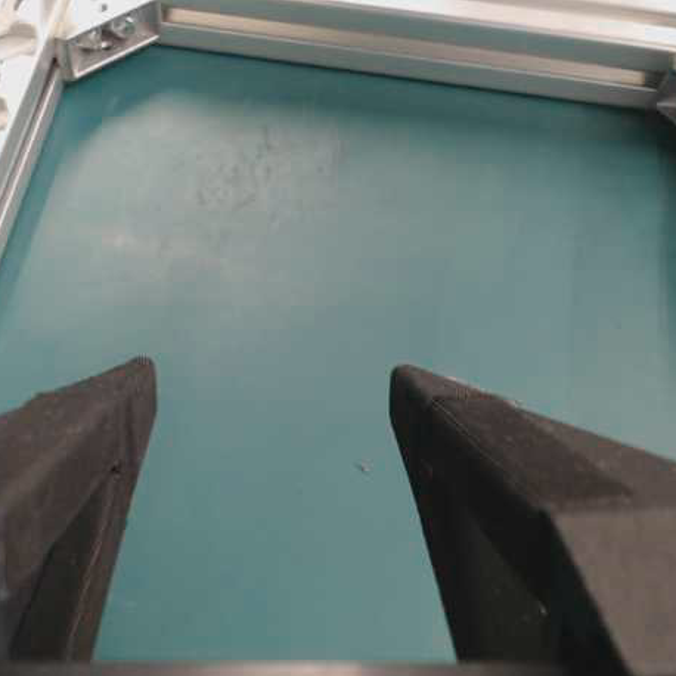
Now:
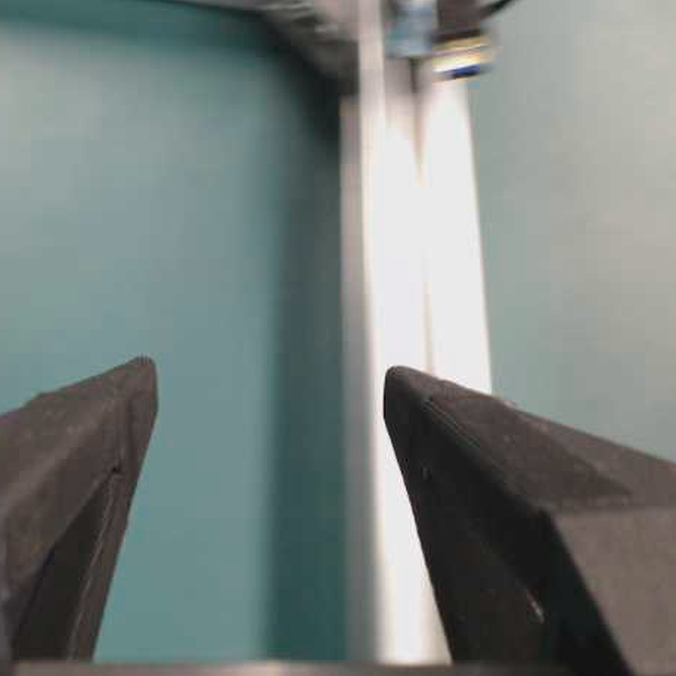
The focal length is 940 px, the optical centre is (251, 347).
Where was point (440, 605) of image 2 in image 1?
on the gripper
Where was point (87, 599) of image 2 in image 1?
on the gripper
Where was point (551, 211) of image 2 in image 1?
out of view
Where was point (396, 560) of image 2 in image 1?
out of view
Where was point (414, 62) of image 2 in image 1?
out of view
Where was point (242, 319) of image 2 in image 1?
[668, 405]
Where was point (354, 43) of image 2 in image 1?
out of view
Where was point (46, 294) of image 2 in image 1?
[475, 371]
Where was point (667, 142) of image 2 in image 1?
out of view
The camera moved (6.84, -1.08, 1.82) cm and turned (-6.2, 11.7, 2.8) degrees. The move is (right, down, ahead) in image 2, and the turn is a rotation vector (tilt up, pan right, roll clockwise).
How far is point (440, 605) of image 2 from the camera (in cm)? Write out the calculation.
Match in image 1: it moves with the camera, so can't triangulate
Depth: about 13.4 cm
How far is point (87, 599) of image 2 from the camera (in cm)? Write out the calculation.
Match in image 1: it moves with the camera, so can't triangulate
Depth: about 13.1 cm
